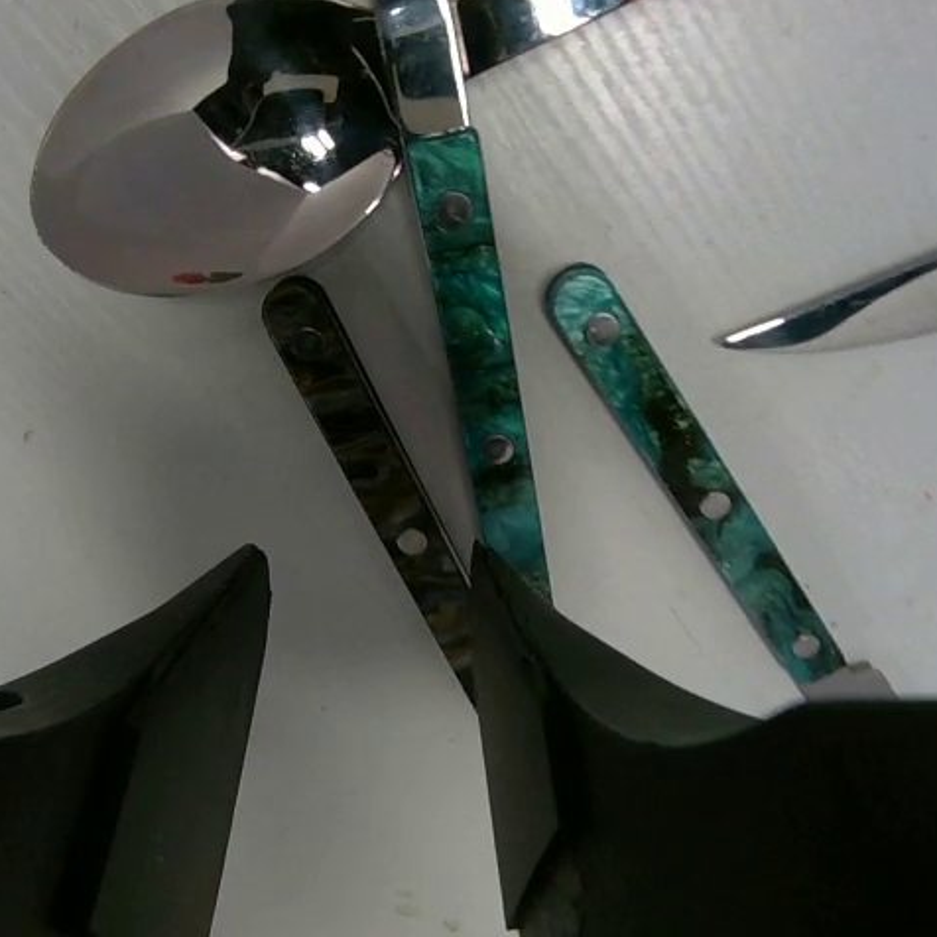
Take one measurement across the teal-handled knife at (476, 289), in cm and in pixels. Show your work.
True size ~ 1.2 cm
Edge pixels: (435, 298), (502, 285)
Size in pixels = sqrt((502 - 435)**2 + (298 - 285)**2) = 68 px
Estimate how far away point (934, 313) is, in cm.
14.6
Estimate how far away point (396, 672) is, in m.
0.190
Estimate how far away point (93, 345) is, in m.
0.152
